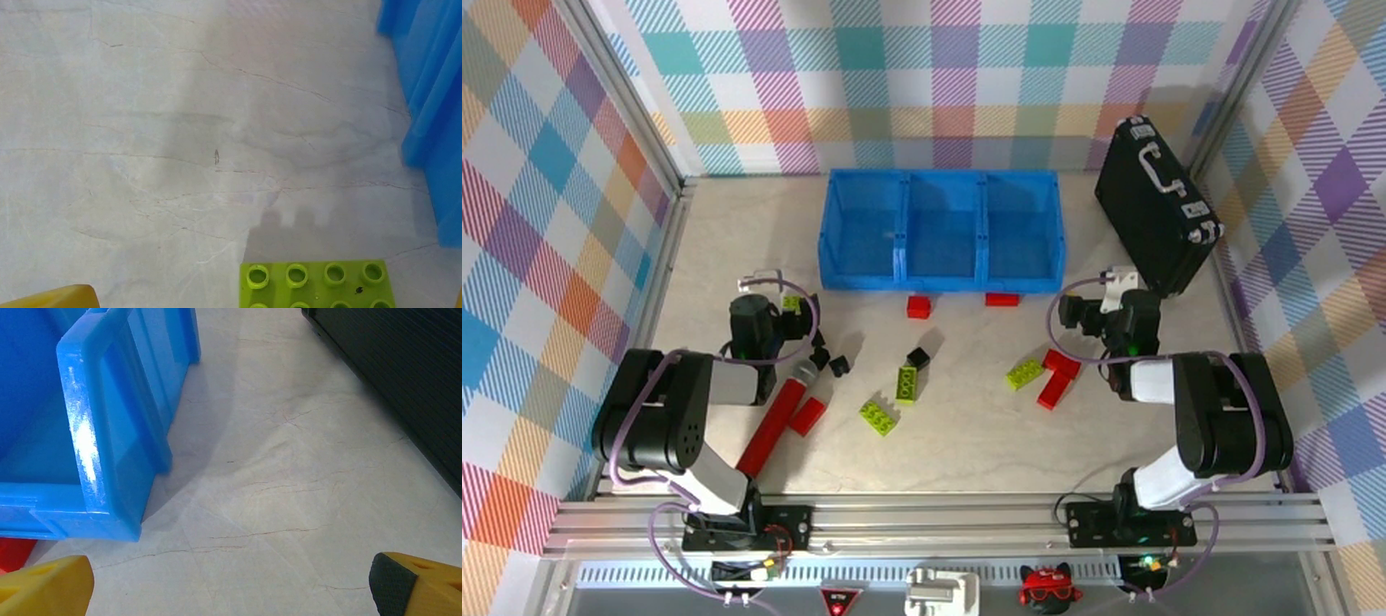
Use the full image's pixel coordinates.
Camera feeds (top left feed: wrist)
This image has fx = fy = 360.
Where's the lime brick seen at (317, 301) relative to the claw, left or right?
From what I can see, right.
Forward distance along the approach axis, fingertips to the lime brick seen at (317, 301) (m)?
That'd be 0.037 m.
